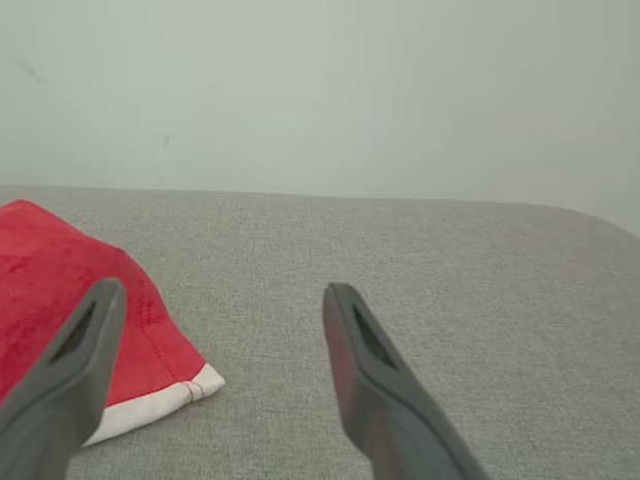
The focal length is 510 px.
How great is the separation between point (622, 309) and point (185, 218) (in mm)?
305

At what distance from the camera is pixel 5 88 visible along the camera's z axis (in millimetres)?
567

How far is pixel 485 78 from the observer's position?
635mm

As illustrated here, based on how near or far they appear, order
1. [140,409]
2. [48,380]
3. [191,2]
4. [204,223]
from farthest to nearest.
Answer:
[191,2] > [204,223] > [140,409] > [48,380]

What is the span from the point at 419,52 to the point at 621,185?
324 millimetres

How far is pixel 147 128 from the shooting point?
609 millimetres

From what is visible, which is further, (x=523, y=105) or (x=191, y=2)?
(x=523, y=105)

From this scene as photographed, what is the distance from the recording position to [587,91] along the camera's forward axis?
656 mm

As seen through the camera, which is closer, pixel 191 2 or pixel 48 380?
pixel 48 380

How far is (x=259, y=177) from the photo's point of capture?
25.68 inches

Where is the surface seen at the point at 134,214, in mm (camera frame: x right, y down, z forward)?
(-148, -21, 387)

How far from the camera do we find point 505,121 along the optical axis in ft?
2.16

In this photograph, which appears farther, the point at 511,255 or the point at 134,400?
the point at 511,255

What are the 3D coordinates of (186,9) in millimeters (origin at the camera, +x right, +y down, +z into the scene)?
(-150, -260, 561)

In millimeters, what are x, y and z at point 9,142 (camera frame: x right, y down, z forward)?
(-395, -127, 594)

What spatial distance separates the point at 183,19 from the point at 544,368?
0.50m

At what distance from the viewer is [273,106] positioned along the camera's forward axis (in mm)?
617

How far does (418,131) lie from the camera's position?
0.65 metres

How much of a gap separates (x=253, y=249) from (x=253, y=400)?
0.14 metres

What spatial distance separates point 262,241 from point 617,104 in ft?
1.71

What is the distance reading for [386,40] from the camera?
603 mm

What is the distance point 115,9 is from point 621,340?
56.4 centimetres

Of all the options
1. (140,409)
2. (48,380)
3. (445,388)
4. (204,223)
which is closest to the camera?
(48,380)
